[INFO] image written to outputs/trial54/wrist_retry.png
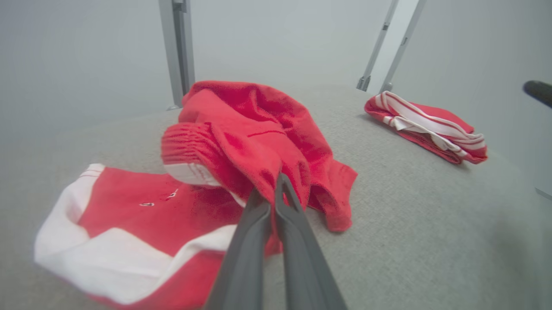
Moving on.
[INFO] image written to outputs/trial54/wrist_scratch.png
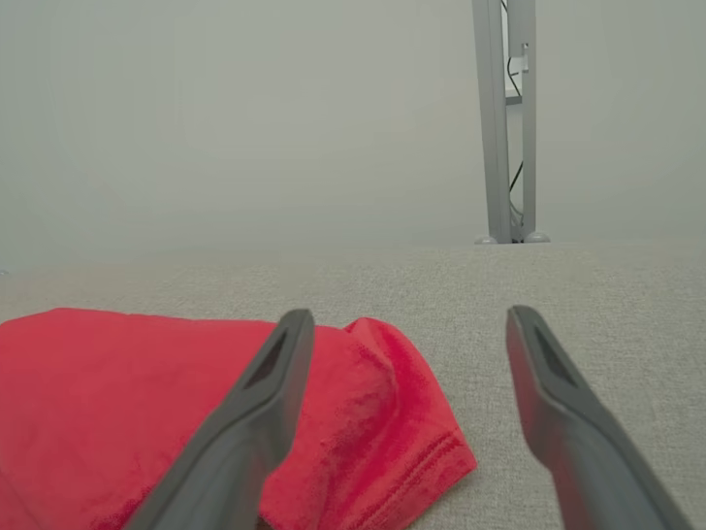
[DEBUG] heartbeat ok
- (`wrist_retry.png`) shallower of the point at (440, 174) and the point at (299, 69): The point at (440, 174)
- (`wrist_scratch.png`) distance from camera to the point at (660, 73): 556 mm
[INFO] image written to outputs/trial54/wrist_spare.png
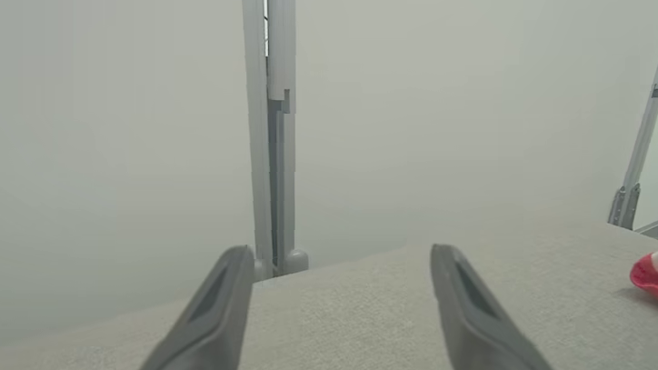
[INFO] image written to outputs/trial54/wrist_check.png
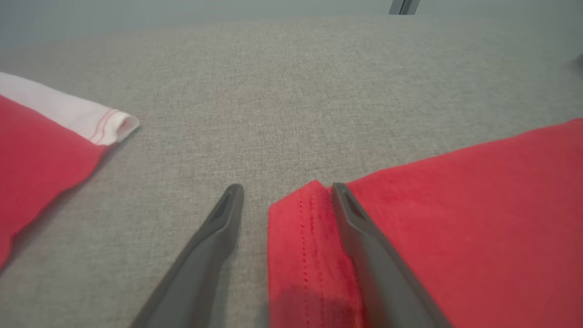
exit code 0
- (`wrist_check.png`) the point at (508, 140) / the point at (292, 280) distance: 135 mm
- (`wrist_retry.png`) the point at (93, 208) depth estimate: 164 mm
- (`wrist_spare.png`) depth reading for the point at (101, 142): 556 mm
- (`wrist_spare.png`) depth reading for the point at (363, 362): 285 mm
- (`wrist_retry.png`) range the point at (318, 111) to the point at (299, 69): 559 mm
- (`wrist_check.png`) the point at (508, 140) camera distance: 116 mm
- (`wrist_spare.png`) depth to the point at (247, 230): 690 mm
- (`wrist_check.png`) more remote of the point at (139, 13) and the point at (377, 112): The point at (139, 13)
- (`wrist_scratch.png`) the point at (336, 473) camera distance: 190 mm
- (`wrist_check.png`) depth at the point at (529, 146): 111 mm
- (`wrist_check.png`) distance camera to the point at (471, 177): 102 mm
